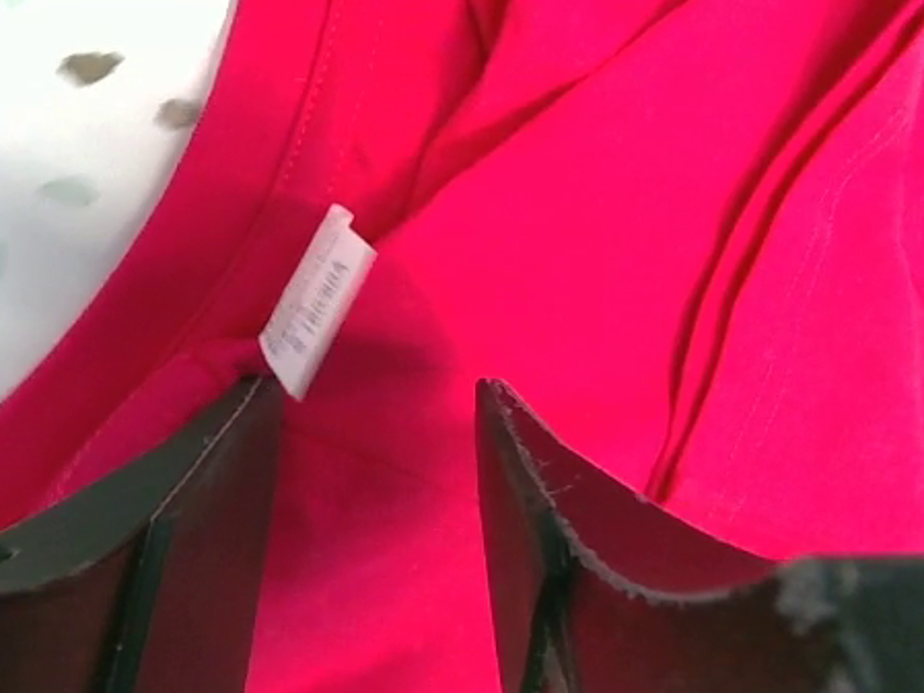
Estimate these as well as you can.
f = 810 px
To get the red cloth at (632,44) centred in the shot as soon as possible, should the camera turn left or right? Format: JSON
=> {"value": "right"}
From the middle of the image, which direction, left or right, should a sideways sweep go so that it meets the red cloth at (632,44) on its way to the border? Format: JSON
=> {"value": "right"}
